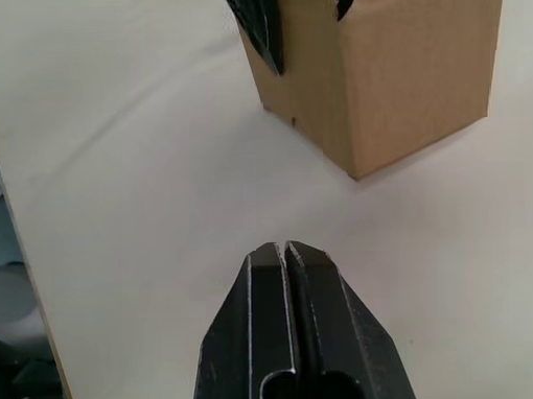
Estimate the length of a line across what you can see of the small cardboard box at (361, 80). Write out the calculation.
Actual span ≈ 10.9 cm
Endpoints: (255, 80), (491, 80)
Span in the image = 491 − 255 = 236 px
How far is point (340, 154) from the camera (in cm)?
18.2
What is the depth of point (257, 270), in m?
0.077
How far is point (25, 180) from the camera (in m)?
0.238
